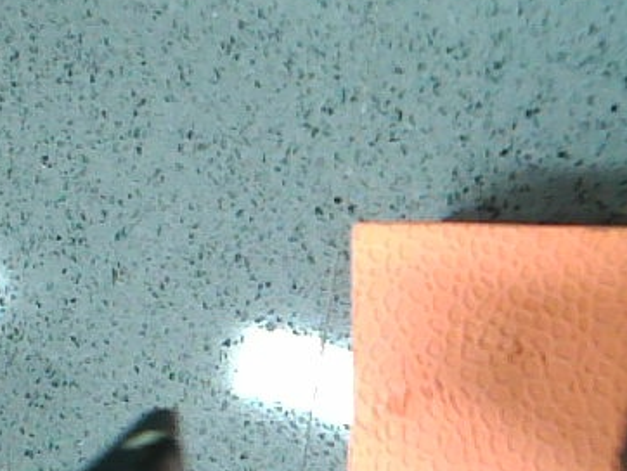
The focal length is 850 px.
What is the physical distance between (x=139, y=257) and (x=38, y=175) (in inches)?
1.85

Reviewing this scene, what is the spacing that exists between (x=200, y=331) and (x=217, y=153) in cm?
5.5

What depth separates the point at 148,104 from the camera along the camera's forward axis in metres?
0.276

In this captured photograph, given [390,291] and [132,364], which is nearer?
[390,291]

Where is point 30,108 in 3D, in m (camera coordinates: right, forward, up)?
(-0.093, 0.295, 0.042)

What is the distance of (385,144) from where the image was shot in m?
0.243

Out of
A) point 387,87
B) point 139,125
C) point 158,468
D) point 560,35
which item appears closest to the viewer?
point 158,468

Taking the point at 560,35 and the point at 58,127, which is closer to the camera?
the point at 560,35

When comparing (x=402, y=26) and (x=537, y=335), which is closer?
(x=537, y=335)

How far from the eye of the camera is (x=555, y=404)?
162 millimetres

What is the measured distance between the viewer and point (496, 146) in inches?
9.02

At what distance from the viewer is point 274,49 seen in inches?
10.14

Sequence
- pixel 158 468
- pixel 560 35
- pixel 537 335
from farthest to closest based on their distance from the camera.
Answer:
pixel 560 35 → pixel 537 335 → pixel 158 468

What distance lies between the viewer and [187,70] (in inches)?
10.63

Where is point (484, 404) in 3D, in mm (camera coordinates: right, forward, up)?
(34, 168, -34)

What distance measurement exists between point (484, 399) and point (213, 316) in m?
0.118

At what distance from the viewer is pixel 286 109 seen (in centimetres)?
25.6

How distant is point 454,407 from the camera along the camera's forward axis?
170 millimetres

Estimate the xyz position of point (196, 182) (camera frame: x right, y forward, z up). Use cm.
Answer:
(-3.6, 26.9, 1.6)

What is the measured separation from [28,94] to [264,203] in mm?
95

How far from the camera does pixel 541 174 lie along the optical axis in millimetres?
224

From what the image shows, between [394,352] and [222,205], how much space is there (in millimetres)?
105
